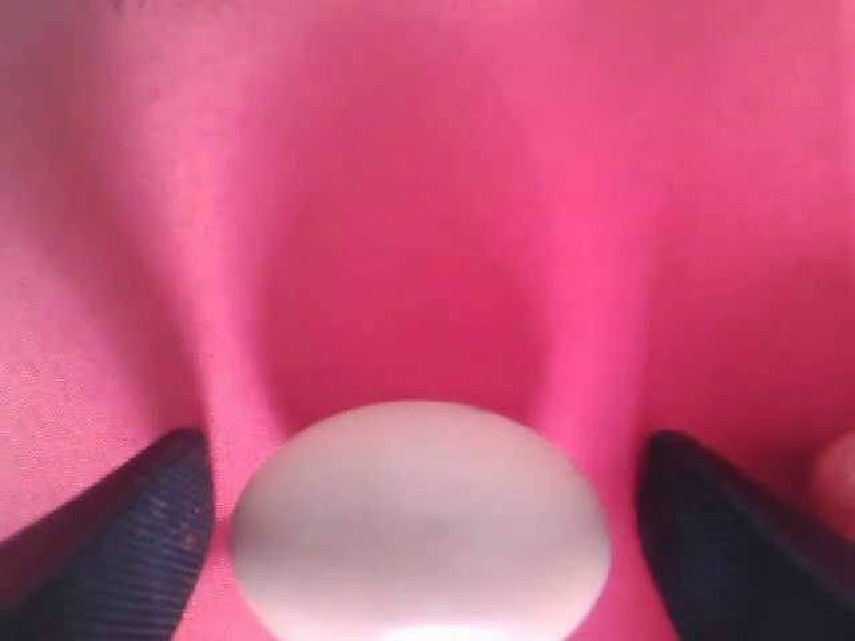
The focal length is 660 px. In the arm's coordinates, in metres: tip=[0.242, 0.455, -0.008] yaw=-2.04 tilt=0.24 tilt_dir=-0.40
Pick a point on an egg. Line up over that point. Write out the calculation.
Egg: pixel (421, 522)
Where the gripper would land: (433, 477)
Offset right in the image ≈ -0.002 m
Offset up in the image ≈ 0.007 m (as if seen from straight overhead; perspective puts the point's pixel below the landing spot)
Image right, in the arm's axes = (cos(yaw), sin(yaw)) = (cos(-2.04), sin(-2.04)) = (-0.452, -0.892)
Image up, in the arm's axes = (-sin(yaw), cos(yaw)) = (0.892, -0.452)
Move = offset right * image right + offset up * image up = -0.002 * (-0.452, -0.892) + 0.007 * (0.892, -0.452) = (0.007, -0.001) m
Goal = tip + move = (0.242, 0.455) + (0.007, -0.001) = (0.249, 0.454) m
Distance to move = sqrt(0.007^2 + (-0.001)^2) = 0.007 m
Lined up to begin with (within 0.02 m)? 0.007 < 0.02, so yes
